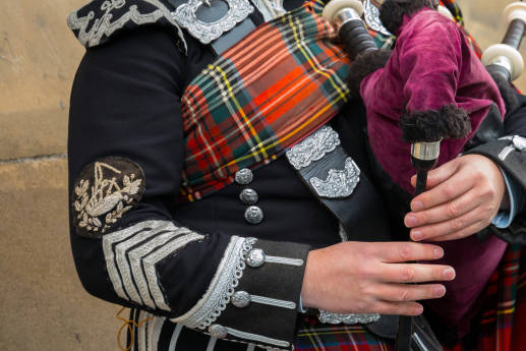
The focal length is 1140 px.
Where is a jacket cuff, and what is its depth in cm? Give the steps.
Pixel: (252, 294)
Endpoints: (209, 334), (307, 245)
Span in pixels = sqrt((307 - 209)^2 + (334 - 245)^2) = 132 px
Actual span ≈ 14.2 cm
Depth = focal length * actual span / span in pixels = 1140 * 14.2 / 132 = 122.6 cm
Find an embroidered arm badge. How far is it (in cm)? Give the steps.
Pixel: (105, 194)
Endpoints: (76, 232), (131, 161)
Span in pixels = sqrt((131 - 76)^2 + (232 - 161)^2) = 90 px
Actual span ≈ 9.7 cm
Depth = focal length * actual span / span in pixels = 1140 * 9.7 / 90 = 122.9 cm
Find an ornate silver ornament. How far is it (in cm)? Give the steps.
Pixel: (218, 24)
Endpoints: (178, 23), (247, 1)
Span in pixels = sqrt((247 - 178)^2 + (23 - 1)^2) = 72 px
Actual span ≈ 8.5 cm
Depth = focal length * actual span / span in pixels = 1140 * 8.5 / 72 = 134.6 cm
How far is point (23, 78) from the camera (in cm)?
178.3
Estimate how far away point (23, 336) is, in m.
1.795
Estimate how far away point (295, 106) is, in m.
1.318
